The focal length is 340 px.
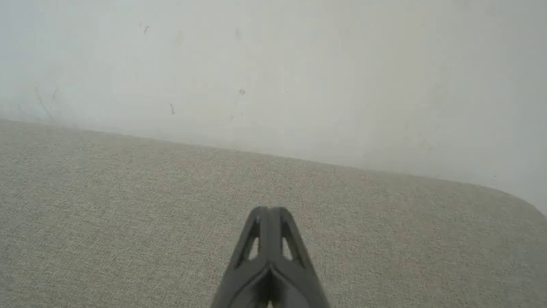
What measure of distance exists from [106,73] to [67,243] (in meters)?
0.39

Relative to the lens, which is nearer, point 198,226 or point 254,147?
point 198,226

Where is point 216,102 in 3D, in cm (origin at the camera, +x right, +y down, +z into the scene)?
(-9.8, -8.7, 57.5)

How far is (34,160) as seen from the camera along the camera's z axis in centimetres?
39.6

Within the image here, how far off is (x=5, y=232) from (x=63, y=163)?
124 millimetres

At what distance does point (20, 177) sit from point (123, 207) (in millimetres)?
135

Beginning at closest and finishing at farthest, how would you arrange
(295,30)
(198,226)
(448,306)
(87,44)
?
(448,306)
(198,226)
(295,30)
(87,44)

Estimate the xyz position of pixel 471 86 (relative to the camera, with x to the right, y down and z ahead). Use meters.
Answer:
(0.282, -0.097, 0.487)

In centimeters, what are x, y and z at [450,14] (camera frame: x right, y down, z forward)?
(22.9, -18.1, 44.7)

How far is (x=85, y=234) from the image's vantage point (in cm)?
29.5

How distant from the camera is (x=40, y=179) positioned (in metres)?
0.36

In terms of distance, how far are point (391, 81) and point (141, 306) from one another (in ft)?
1.43

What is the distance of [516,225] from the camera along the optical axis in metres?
0.39

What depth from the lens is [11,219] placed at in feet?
0.99

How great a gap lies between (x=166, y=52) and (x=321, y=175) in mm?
318

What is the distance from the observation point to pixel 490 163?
54.3cm

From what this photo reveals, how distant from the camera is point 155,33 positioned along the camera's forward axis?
531 millimetres

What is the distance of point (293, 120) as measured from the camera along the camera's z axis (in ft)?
1.85

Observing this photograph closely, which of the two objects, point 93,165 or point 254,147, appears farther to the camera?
point 254,147

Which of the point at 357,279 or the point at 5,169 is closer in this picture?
the point at 357,279

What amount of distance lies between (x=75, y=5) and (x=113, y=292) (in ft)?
1.57

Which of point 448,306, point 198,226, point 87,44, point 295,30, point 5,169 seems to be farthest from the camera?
point 87,44

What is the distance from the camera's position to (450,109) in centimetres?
51.0
